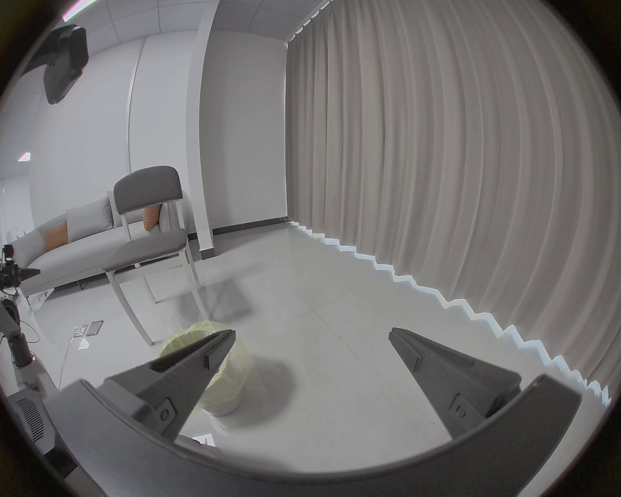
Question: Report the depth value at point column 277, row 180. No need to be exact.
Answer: About 2.3 meters.

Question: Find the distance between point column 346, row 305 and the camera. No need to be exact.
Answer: About 0.9 meters.

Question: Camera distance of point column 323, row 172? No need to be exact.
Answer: About 1.6 meters.

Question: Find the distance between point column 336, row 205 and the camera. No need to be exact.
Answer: About 1.6 meters.

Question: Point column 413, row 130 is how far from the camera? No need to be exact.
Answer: About 0.8 meters.

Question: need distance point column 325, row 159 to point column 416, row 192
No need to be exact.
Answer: About 1.0 meters.

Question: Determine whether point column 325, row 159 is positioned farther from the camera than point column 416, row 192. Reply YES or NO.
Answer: YES.

